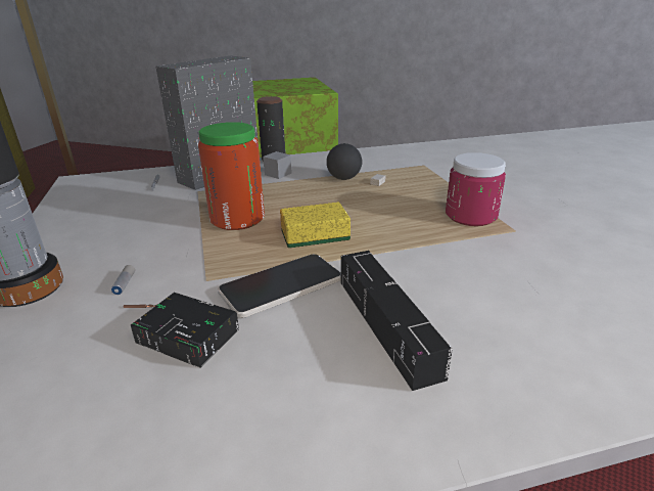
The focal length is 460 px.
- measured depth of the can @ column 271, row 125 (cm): 96.0
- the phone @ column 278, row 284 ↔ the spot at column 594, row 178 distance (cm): 69.0
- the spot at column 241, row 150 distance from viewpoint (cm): 66.9
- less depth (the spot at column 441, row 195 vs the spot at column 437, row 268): spot at column 437, row 268
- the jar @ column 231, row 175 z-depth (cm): 67.9
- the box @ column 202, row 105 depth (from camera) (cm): 83.6
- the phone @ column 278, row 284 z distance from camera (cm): 57.9
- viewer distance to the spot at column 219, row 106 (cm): 86.3
